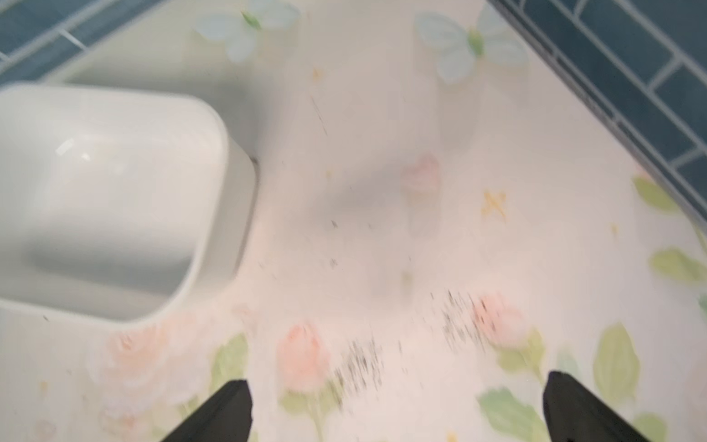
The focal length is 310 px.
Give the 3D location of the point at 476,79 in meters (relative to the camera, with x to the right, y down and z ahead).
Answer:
(0.124, -0.132, 0.292)

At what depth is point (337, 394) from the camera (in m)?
0.25

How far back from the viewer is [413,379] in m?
0.24

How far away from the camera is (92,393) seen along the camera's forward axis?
0.973 ft

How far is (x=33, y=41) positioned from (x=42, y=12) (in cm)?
3.8

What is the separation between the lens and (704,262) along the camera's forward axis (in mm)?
217

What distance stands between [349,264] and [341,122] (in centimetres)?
13.3

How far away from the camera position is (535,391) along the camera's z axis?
0.733ft

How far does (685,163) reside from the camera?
0.23 meters

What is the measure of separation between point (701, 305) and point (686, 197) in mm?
90

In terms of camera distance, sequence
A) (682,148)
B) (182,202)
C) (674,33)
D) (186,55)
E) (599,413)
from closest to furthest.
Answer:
(599,413), (674,33), (682,148), (182,202), (186,55)

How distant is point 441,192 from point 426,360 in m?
0.13

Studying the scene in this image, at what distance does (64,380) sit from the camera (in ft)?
1.00

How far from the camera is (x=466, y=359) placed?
0.24 metres

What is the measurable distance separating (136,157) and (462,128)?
33.4 centimetres

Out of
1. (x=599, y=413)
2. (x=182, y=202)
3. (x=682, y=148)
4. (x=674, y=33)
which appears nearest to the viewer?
(x=599, y=413)

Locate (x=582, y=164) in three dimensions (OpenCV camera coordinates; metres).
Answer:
(0.208, -0.048, 0.254)

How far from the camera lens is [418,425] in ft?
0.78

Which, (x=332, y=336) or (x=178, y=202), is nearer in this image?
(x=332, y=336)

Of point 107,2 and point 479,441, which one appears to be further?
point 107,2

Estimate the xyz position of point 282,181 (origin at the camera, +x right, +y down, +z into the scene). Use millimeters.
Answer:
(-66, -36, 308)

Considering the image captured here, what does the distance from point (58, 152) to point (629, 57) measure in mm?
569
